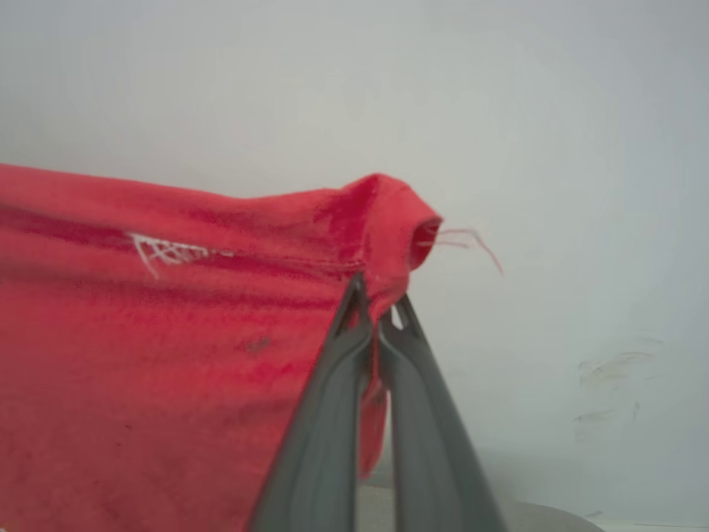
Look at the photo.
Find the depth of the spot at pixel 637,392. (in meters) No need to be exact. 0.44 m
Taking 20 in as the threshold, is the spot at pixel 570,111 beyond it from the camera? no
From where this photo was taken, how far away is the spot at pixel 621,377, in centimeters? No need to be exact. 43 cm
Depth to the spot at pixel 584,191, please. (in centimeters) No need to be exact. 33 cm
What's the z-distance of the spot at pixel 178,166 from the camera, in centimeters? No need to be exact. 34 cm
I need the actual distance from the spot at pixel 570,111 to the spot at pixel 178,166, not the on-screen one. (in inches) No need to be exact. 14 in
